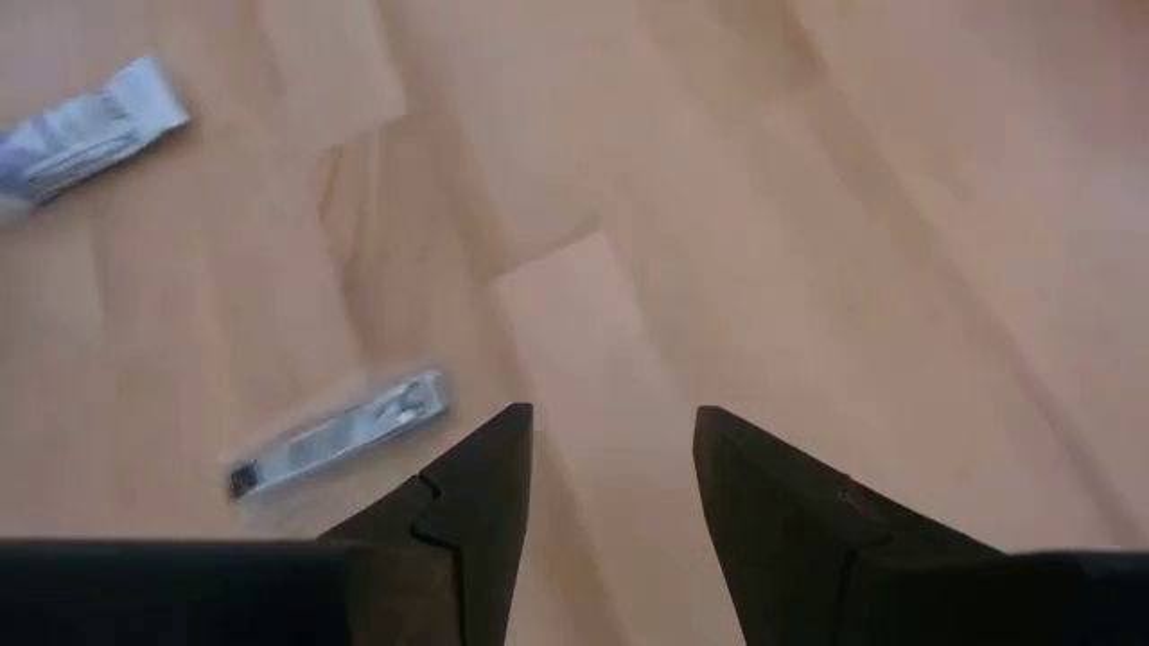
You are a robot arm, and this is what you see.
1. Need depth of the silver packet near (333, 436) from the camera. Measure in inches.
~7.2 inches
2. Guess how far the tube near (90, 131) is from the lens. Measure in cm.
~22.4 centimetres
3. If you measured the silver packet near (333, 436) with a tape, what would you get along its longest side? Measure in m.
~0.079 metres
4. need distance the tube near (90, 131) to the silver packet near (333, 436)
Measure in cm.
~16.3 centimetres
